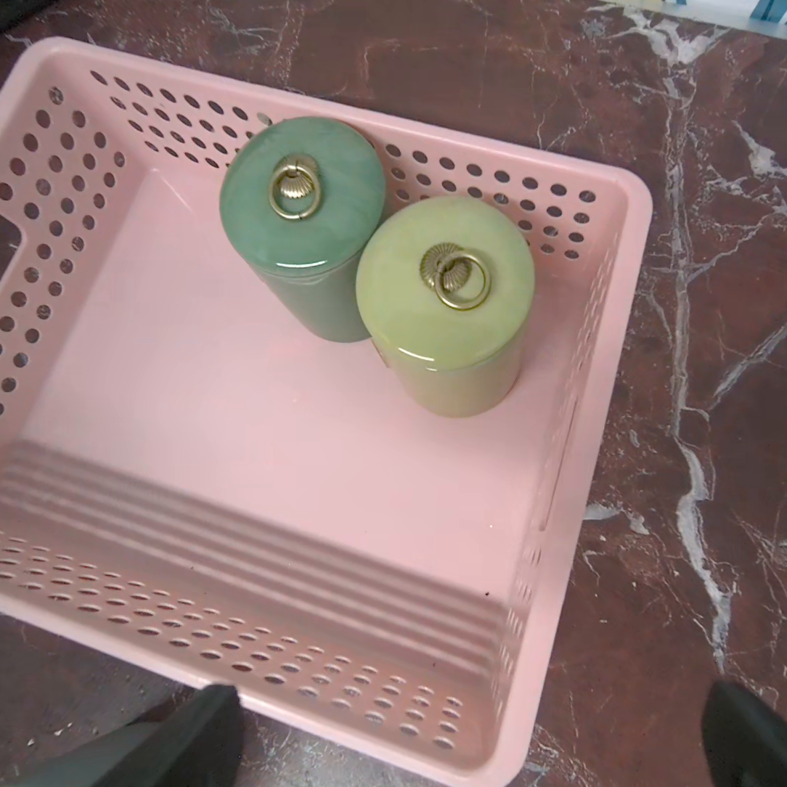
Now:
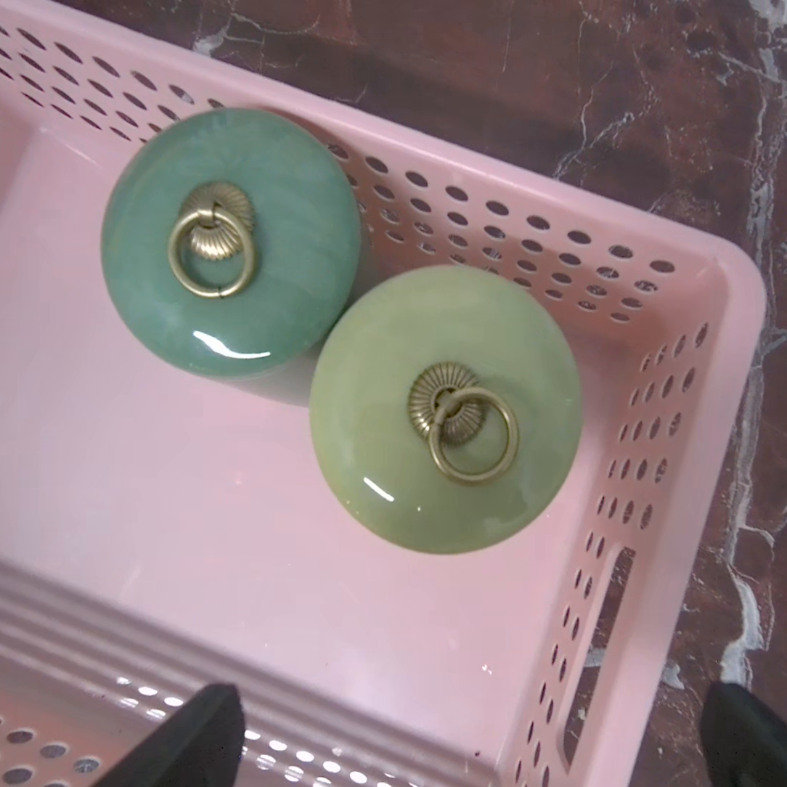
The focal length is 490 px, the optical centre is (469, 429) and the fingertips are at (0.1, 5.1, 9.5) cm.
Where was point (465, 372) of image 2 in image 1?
[455, 248]
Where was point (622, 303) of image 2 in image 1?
[569, 240]
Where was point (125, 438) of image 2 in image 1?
[211, 375]
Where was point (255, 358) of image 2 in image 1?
[320, 264]
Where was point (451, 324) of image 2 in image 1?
[446, 223]
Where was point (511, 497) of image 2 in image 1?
[489, 320]
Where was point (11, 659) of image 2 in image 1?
[119, 543]
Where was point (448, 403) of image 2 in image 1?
[445, 262]
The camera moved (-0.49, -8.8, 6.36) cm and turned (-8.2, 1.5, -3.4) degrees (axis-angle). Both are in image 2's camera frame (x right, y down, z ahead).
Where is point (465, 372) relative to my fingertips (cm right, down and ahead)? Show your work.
Same point in image 1: (455, 248)
Lens distortion: small, but non-square pixels can throw off triangulation
Estimated depth: about 13.4 cm
Right of the camera: about -0.1 cm
Down from the camera: about -1.4 cm
Offset = (right, down, depth) - fingertips = (-0.1, -1.4, 13.4) - (0.1, 5.1, 9.5) = (-0.2, -6.5, 3.9) cm
Between the fingers? no
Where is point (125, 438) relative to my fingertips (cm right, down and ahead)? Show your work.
Same point in image 1: (211, 375)
Lens distortion: small
With the camera's turn undone = (211, 375) rotated by (8.2, -1.5, 3.4) degrees = (192, 285)
Disparity in y = 285 - 438 = -153 px
Pixels from centre = 285 - 429 = -144 px
Depth = (focal length * move down - pixels from centre * move ahead) / disparity = (490 * (-8.8) - (-144) * 6.36) / (-153) = (-4312 - (-915.84)) / (-153) = -3396.16 / (-153) = 22.2 cm
Right of the camera = (x - centre x) * depth / focal length = (125 - 469) * 22.2 / 490 = -15.6 cm
Down from the camera = (y - centre y) * depth / focal length = (438 - 429) * 22.2 / 490 = 0.4 cm
Offset = (right, down, depth) - fingertips = (-15.6, 0.4, 22.2) - (0.1, 5.1, 9.5) = (-15.7, -4.7, 12.7) cm
Between the fingers? no
